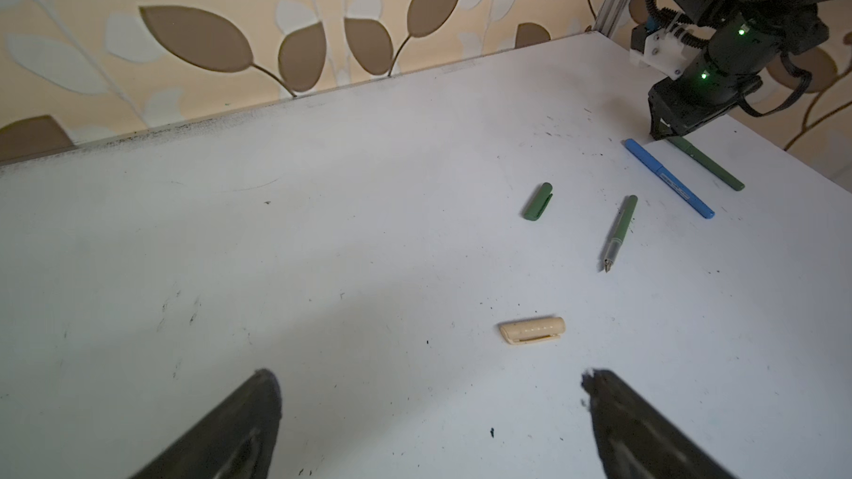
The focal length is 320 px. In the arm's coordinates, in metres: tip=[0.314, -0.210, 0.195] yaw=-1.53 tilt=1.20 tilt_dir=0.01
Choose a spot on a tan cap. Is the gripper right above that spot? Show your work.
Tan cap: pixel (532, 330)
Where the gripper would land: (413, 461)
Gap right in the image ≈ 0.101 m
Gap up in the image ≈ 0.086 m
Image right, in the arm's axes = (cos(yaw), sin(yaw)) = (cos(-1.53), sin(-1.53)) = (0.041, -0.999)
Image up, in the arm's axes = (-sin(yaw), cos(yaw)) = (0.999, 0.041)
Move = gap right × image right + gap up × image up = 0.101 × (0.041, -0.999) + 0.086 × (0.999, 0.041) = (0.090, -0.097) m
Target = tip + move = (0.314, -0.210) + (0.090, -0.097) = (0.404, -0.307) m
Distance to move = √(0.090² + (-0.097)²) = 0.132 m
Lined up (within 0.02 m)? 0.132 ≥ 0.02, so no
